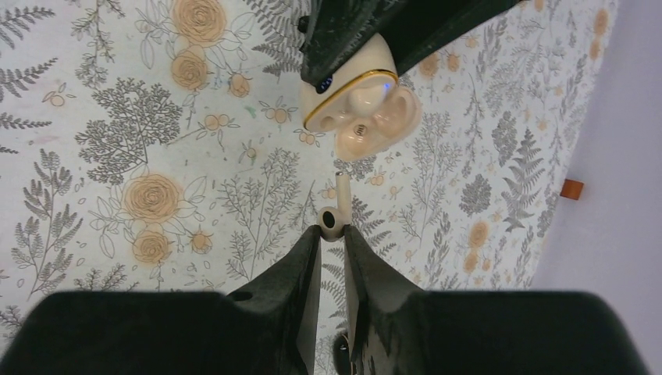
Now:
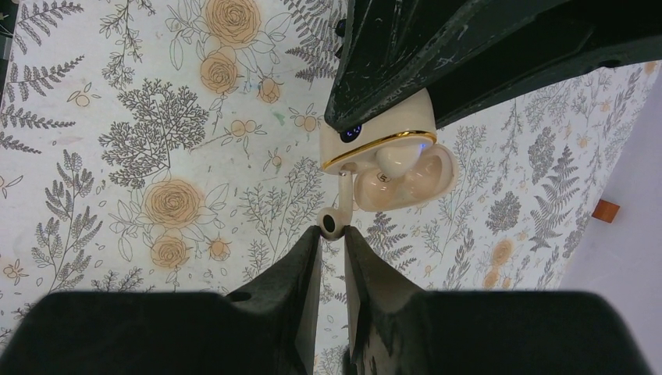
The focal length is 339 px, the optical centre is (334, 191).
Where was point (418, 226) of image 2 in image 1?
[395, 211]
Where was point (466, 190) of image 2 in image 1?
[437, 174]
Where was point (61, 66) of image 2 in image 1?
[35, 68]
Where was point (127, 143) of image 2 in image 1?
[104, 140]
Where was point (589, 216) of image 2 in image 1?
[557, 195]
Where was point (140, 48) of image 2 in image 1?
[111, 49]
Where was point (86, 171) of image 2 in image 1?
[64, 169]
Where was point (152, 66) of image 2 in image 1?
[124, 65]
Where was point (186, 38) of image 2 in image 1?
[156, 39]
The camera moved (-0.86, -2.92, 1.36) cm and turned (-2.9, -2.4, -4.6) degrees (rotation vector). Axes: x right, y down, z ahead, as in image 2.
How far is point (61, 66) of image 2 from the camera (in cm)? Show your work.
Match in image 1: (35, 68)
Lens distortion: small
Corrected for the turn = (35, 68) rotated by (2.9, 2.4, 4.6) degrees = (65, 30)
Disparity in y = 30 - 66 = -36 px
Pixels from centre = 30 - 191 = -161 px
Depth = (focal length * move down - pixels from centre * move ahead) / disparity = (339 * (-2.92) - (-161) * 1.36) / (-36) = (-989.88 - (-218.96)) / (-36) = -770.92 / (-36) = 21.4 cm
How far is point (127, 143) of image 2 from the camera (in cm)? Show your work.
Match in image 1: (104, 140)
Lens distortion: small
Corrected for the turn = (104, 140) rotated by (2.9, 2.4, 4.6) degrees = (127, 106)
Disparity in y = 106 - 143 = -37 px
Pixels from centre = 106 - 191 = -85 px
Depth = (focal length * move down - pixels from centre * move ahead) / disparity = (339 * (-2.92) - (-85) * 1.36) / (-37) = (-989.88 - (-115.6)) / (-37) = -874.28 / (-37) = 23.6 cm
